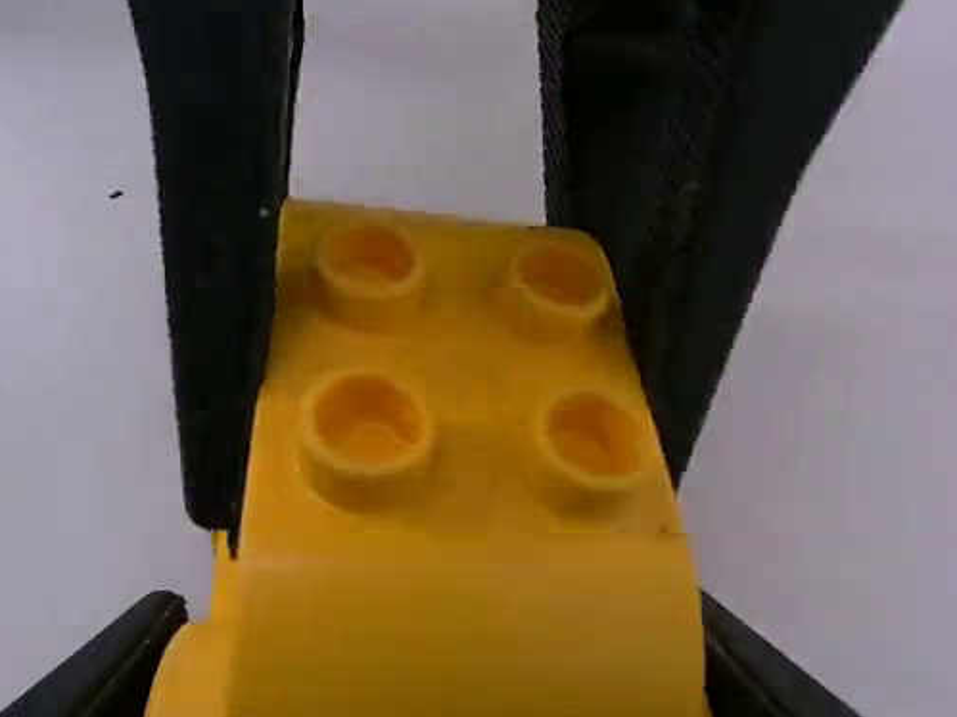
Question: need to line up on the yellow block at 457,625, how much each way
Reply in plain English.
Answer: 2 mm right and 30 mm up should do it.

